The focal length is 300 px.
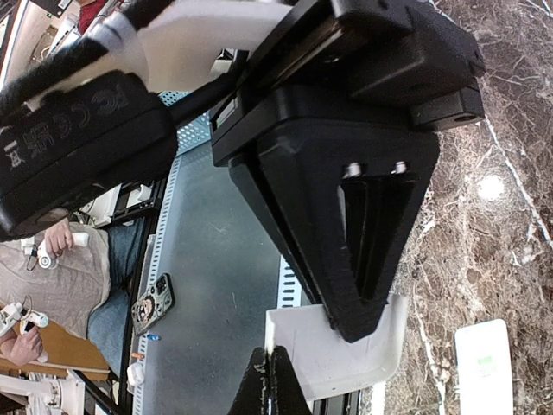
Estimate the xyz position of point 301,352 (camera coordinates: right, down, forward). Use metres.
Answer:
(0.011, 0.047, 0.089)

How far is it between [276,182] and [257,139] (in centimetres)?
1.4

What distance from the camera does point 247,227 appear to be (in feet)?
1.601

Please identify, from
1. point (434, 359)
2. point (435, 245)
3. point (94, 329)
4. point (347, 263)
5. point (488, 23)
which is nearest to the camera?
point (347, 263)

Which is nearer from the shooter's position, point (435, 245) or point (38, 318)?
point (435, 245)

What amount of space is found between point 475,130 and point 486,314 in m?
0.222

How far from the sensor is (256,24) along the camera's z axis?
6.7 cm

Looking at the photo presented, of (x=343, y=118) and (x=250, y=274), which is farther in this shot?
(x=250, y=274)

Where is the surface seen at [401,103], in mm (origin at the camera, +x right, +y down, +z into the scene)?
(41, -32, 80)

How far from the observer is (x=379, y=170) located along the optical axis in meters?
0.085

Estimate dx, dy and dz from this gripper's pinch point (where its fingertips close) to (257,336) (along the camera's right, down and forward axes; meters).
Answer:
(-0.017, 0.132, 0.305)

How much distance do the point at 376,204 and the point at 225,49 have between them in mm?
76

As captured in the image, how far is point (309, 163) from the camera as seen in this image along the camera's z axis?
0.235 ft

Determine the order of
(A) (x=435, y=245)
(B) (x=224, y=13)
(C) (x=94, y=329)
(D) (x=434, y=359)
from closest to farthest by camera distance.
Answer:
1. (B) (x=224, y=13)
2. (D) (x=434, y=359)
3. (A) (x=435, y=245)
4. (C) (x=94, y=329)

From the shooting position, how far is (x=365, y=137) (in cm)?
7.7

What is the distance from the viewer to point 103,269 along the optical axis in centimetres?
82.4

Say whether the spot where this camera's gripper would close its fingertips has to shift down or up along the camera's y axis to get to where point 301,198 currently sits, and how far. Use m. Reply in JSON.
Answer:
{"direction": "up", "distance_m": 0.054}

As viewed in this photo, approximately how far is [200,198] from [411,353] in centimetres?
48.5

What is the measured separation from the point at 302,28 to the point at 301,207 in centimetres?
4.6

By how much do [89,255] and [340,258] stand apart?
92.5cm

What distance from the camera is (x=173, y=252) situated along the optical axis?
601mm

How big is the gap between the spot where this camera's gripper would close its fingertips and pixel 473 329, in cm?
24.9

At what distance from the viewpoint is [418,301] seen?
0.287m

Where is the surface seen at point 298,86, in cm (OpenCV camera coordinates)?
(0.8, -3.0, 6.9)

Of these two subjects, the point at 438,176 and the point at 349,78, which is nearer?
the point at 349,78

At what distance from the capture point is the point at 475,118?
0.078 metres

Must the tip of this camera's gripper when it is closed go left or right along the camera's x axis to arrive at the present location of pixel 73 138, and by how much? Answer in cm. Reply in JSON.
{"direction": "left", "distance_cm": 4.1}
